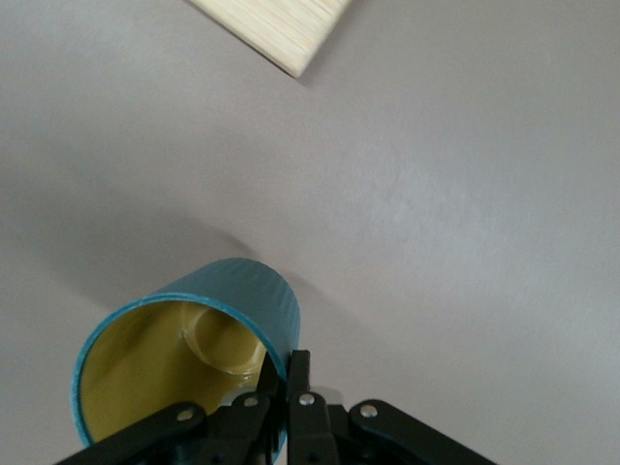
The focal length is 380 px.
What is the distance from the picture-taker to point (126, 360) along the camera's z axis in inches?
6.75

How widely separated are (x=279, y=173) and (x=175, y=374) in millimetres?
140

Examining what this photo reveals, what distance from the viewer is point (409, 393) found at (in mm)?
293

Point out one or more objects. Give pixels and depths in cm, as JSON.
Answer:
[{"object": "cup", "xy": [185, 363], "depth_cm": 21.0}]

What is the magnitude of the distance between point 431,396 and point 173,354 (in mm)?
202

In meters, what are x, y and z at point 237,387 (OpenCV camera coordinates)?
(-0.044, 0.091, 0.221)

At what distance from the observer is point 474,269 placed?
0.911 feet

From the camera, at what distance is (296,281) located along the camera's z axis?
0.890ft

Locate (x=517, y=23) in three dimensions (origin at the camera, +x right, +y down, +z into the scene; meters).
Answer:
(0.138, -0.142, 0.250)

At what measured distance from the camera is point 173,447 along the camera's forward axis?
10.2cm

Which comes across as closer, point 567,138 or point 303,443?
point 303,443

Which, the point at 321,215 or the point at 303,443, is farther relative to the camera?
the point at 321,215

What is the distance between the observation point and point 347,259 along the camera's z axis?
0.271 m

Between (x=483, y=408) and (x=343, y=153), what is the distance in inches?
9.11

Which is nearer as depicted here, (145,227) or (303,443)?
(303,443)

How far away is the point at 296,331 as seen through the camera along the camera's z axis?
20.4cm

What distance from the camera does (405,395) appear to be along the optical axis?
29.3 centimetres

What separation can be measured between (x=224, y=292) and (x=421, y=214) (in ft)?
0.555
